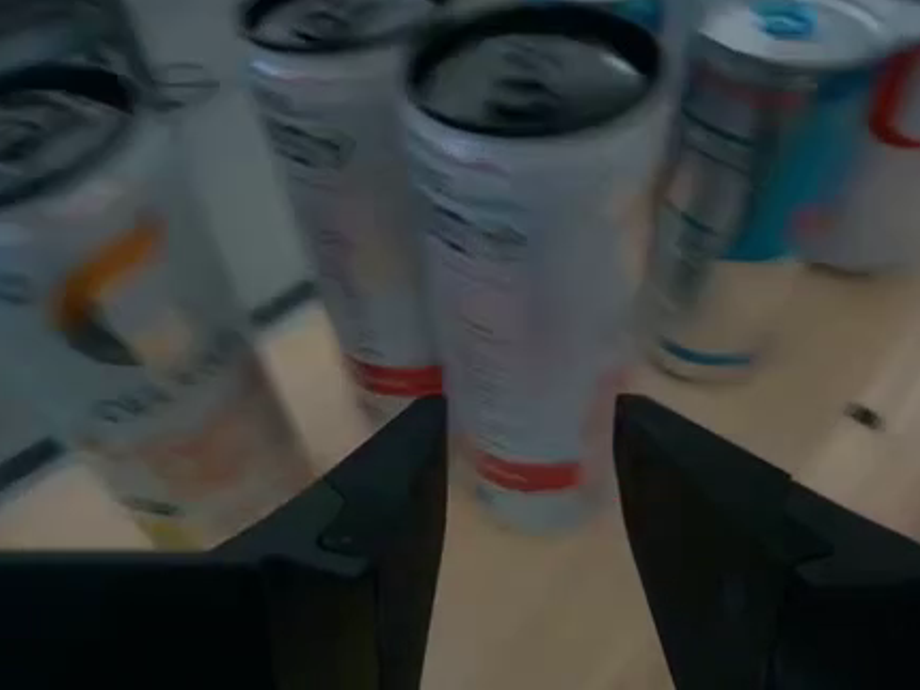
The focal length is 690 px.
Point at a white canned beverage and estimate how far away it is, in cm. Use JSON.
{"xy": [534, 105], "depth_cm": 13.3}
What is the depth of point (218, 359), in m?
0.17
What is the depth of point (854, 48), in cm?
18.1
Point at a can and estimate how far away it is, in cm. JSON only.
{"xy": [790, 45], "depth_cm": 18.3}
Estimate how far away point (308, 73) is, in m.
0.15
